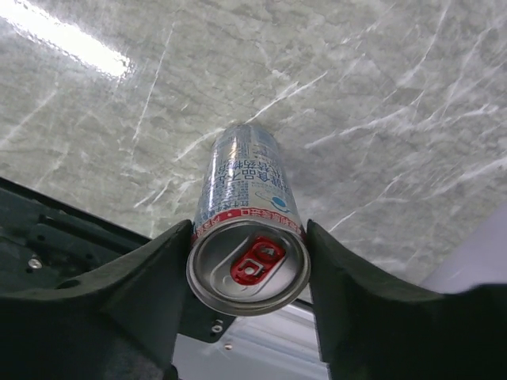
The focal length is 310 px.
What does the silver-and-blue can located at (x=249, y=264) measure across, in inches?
~1.8 in
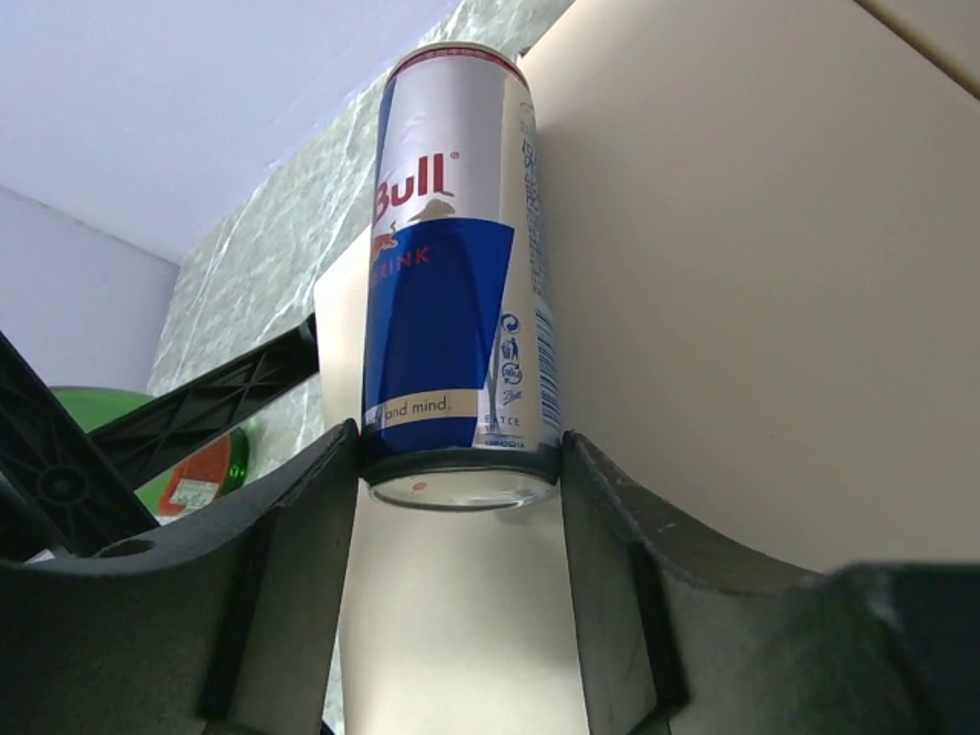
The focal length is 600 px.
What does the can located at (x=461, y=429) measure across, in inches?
~1.7 in
